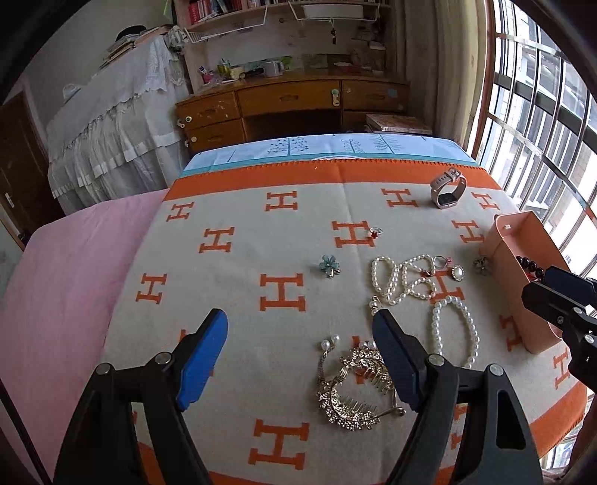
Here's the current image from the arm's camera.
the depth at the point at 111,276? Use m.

Approximately 0.441m.

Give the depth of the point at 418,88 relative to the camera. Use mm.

Maybe 765mm.

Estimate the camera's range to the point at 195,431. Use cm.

The point at 195,431 sits about 14.5cm away.

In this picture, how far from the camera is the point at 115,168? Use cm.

That's 102.4cm.

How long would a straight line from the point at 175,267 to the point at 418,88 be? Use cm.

I'd say 119.1cm.

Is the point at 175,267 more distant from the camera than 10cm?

yes

